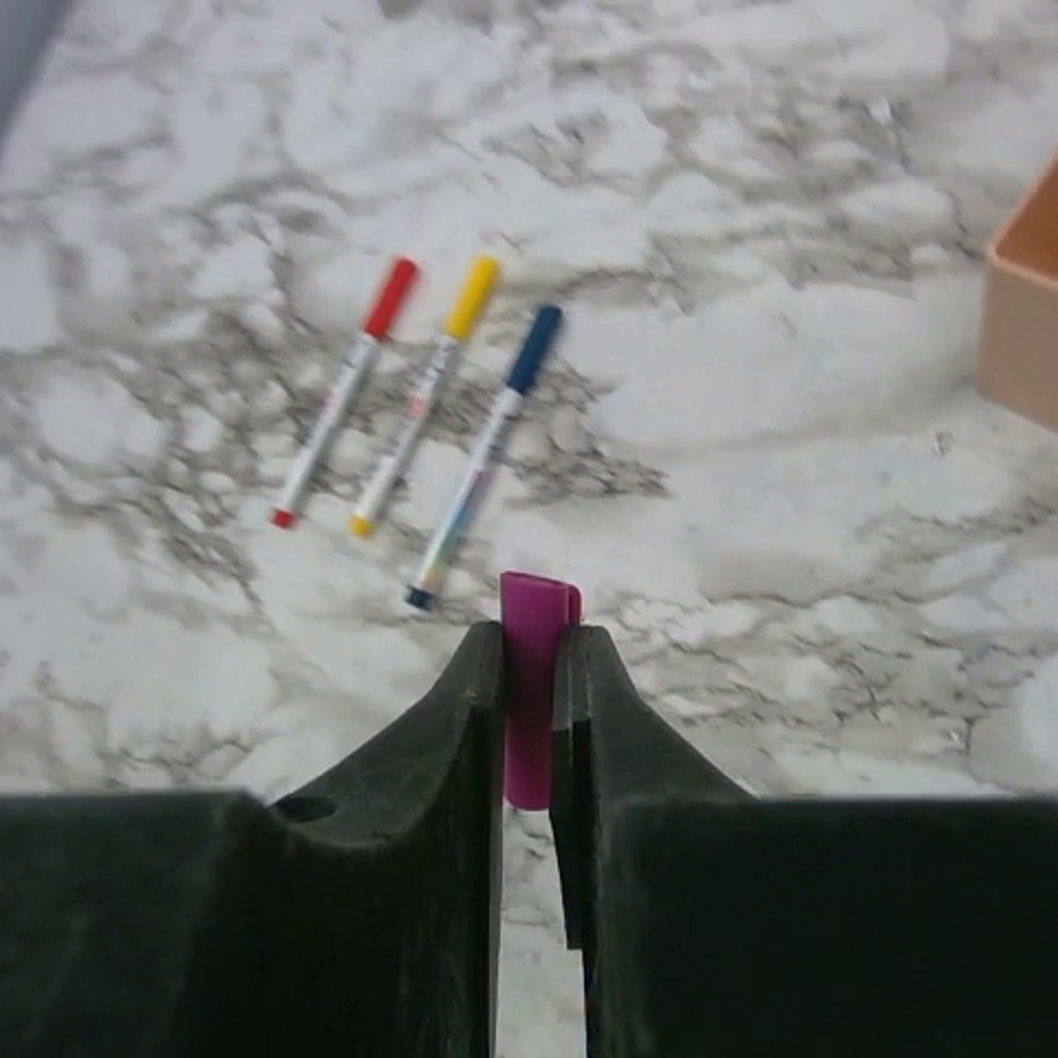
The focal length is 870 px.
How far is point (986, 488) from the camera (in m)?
0.304
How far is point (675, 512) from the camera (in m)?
0.344
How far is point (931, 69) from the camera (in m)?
0.358
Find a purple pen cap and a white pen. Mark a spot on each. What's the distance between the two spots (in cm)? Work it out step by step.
Purple pen cap: pixel (538, 607), depth ~ 14.0 cm
White pen: pixel (347, 384), depth ~ 41.1 cm
Offset across the image ~ 13.2 cm
Depth offset = 41.1 - 14.0 = 27.1 cm
Distance = sqrt(offset across the image**2 + depth offset**2) = sqrt(13.2**2 + 27.1**2) = 30.1 cm
